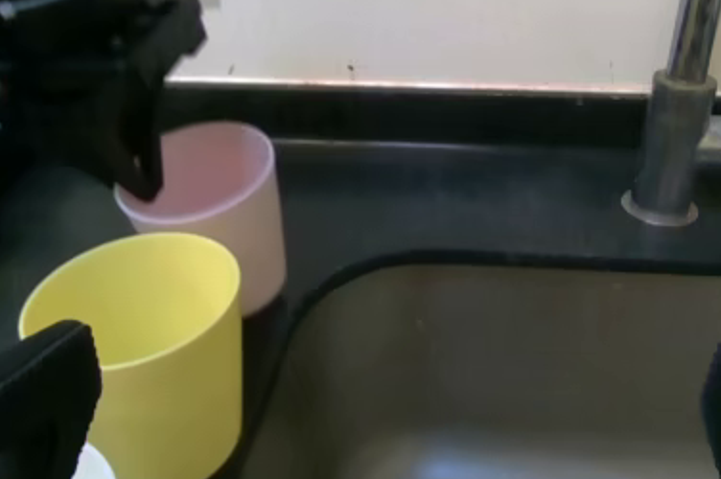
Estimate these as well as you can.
### What's the range from the camera to the pink cup? Measure in metres.
About 0.283 m.

### In order to align with the pink cup, should the arm translate left or right?
Left.

### From the wrist camera, does the tap show up left or right of the gripper?
Right.

### Quick one: depth of the tap? Measure in metres.
About 0.363 m.

